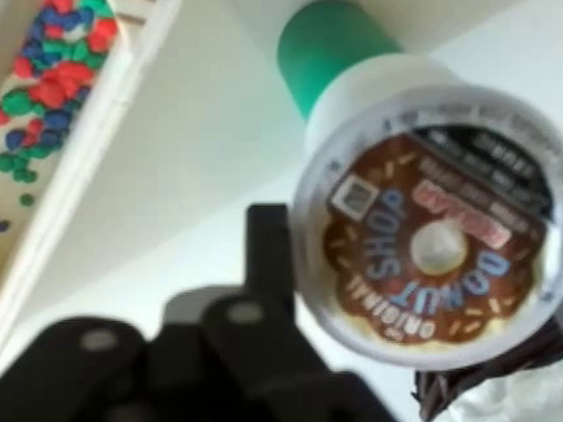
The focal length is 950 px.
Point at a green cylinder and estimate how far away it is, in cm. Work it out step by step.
Position in the image: (335, 38)
Endpoints: (282, 77), (369, 17)
Size in pixels = sqrt((369 - 282)^2 + (77 - 17)^2) = 106 px
Real size ≈ 2.6 cm
Distance = focal length * real size / size in pixels = 950 * 2.6 / 106 = 23.3 cm
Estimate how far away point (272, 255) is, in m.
0.143
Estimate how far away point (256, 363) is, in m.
0.112
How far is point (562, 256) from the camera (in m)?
0.159
